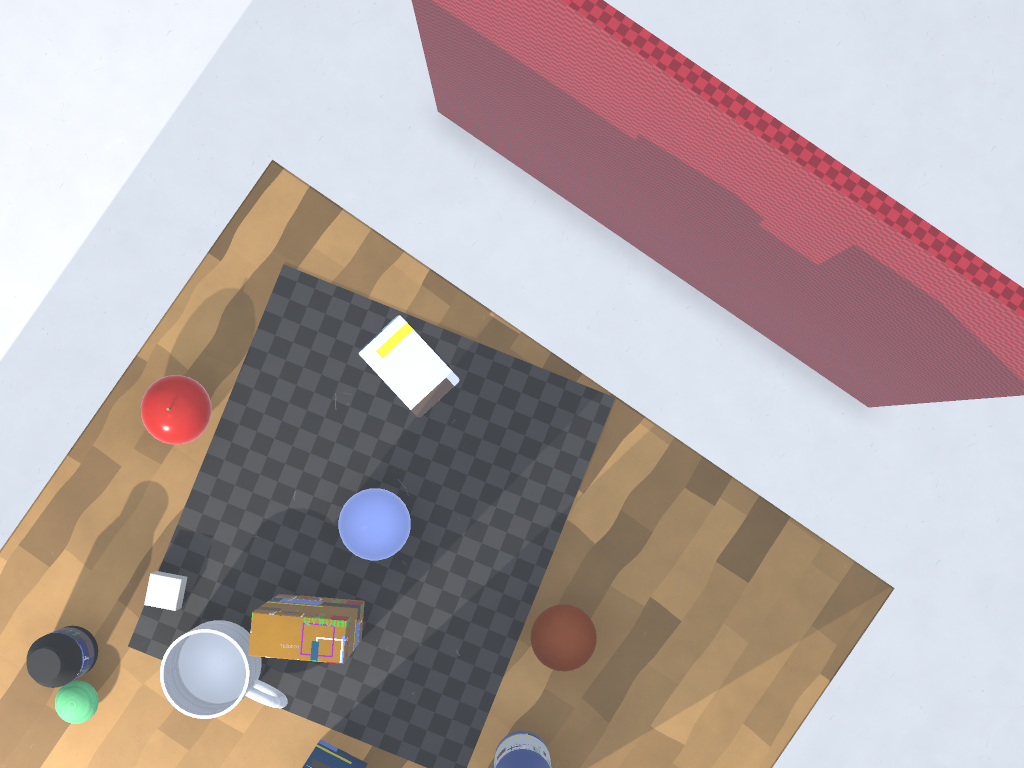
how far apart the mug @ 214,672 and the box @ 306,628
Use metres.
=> 0.21
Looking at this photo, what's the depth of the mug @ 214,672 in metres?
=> 1.68
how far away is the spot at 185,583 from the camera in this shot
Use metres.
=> 1.68
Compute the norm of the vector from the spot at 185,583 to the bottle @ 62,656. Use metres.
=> 0.14
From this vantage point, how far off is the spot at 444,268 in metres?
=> 2.52
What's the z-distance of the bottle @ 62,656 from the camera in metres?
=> 1.59
